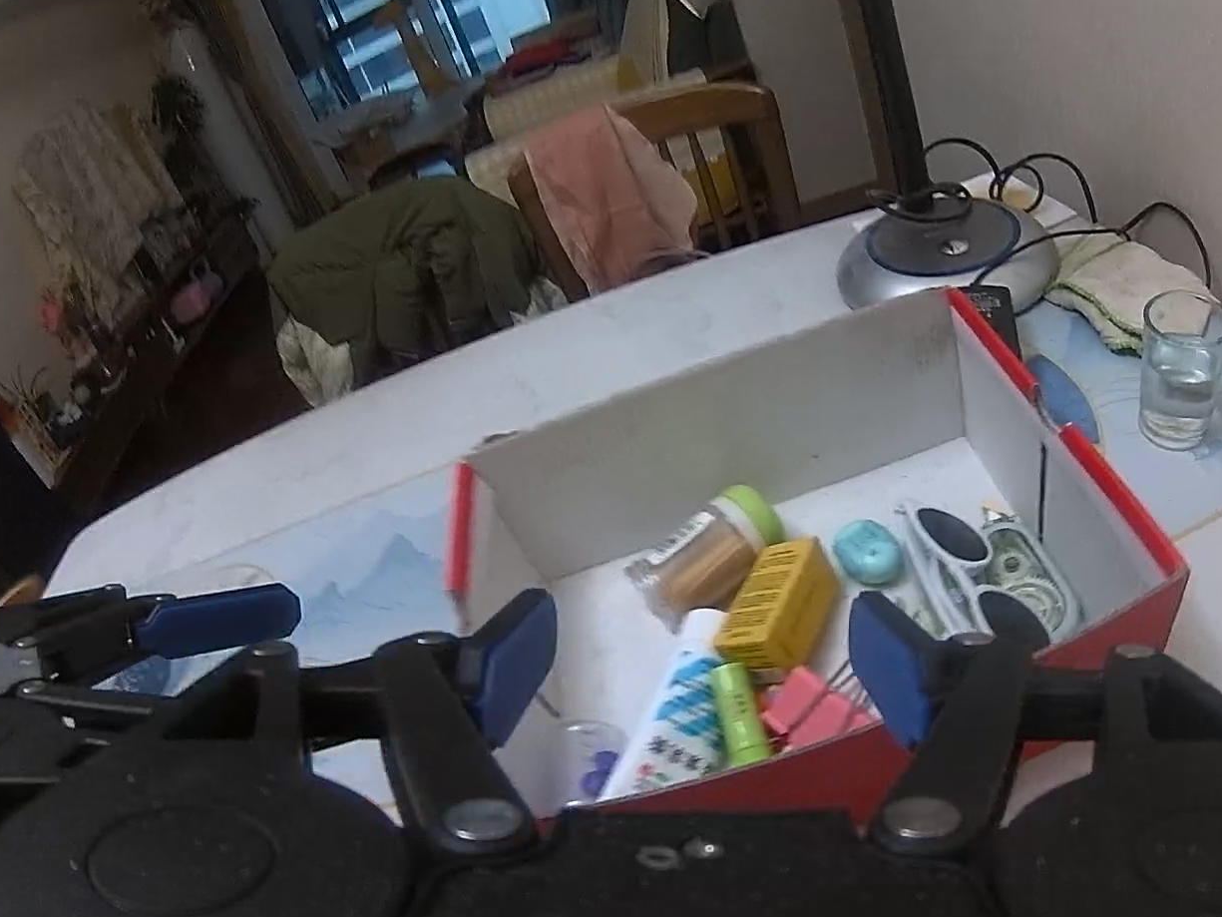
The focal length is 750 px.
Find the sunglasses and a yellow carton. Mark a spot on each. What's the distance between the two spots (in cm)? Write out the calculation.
Sunglasses: pixel (957, 565), depth ≈ 33.3 cm
Yellow carton: pixel (779, 602), depth ≈ 33.7 cm
Gap across the image ≈ 8.5 cm
Depth gap = 33.7 − 33.3 = 0.4 cm
Straight-line distance = √(gap across the image² + depth gap²) = √(8.5² + 0.4²) = 8.5 cm
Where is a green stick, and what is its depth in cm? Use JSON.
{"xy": [739, 714], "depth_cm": 31.3}
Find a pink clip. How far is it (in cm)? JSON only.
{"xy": [812, 711], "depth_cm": 30.9}
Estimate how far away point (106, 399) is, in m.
2.45
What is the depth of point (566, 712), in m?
0.37
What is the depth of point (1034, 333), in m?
0.49
